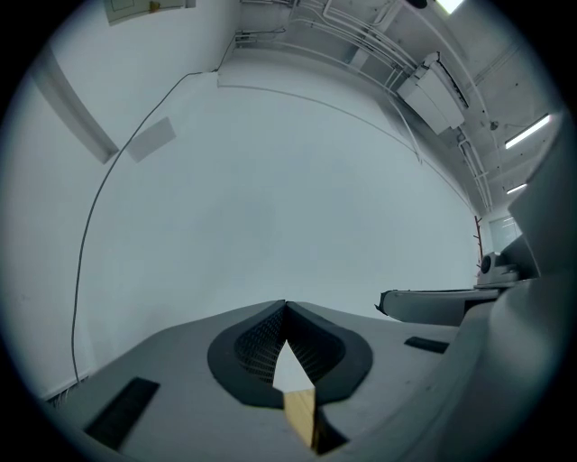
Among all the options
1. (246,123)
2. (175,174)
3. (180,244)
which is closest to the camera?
(180,244)

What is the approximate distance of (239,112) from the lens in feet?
1.564

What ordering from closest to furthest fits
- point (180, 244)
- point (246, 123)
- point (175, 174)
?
point (180, 244)
point (175, 174)
point (246, 123)

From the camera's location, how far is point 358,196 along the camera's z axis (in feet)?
1.671

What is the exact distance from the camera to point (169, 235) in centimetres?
31.8

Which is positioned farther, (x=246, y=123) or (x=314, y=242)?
(x=246, y=123)

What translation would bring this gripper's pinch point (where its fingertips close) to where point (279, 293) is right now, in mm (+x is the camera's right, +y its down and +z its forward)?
(-34, 122, 250)

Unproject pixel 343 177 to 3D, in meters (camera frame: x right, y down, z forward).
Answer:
(0.228, -0.220, 0.514)

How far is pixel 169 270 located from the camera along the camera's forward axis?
11.74 inches

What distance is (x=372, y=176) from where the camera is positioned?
0.565 m

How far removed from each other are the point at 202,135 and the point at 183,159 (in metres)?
0.127

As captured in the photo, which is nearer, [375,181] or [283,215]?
[283,215]

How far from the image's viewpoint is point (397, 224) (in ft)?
1.757

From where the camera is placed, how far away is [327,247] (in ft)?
1.400

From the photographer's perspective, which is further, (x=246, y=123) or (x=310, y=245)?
(x=246, y=123)

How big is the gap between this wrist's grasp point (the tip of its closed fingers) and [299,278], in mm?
288

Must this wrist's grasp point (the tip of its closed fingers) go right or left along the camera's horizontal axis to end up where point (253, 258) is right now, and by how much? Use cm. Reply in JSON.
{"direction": "left", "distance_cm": 10.3}

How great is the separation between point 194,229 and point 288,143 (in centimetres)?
45.8

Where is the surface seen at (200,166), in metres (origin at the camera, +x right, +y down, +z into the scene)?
(-0.293, -0.217, 0.385)

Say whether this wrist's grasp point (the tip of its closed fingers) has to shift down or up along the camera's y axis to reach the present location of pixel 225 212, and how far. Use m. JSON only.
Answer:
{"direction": "up", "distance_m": 0.108}

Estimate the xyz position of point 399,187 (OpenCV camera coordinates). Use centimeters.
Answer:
(61.8, -24.3, 61.1)

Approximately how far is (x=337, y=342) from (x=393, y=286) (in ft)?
1.969

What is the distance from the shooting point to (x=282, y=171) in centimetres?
45.0

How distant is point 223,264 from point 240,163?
330 millimetres

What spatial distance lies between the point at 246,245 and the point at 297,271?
162 millimetres

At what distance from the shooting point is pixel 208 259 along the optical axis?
0.335 metres

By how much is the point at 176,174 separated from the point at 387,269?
84.8 cm
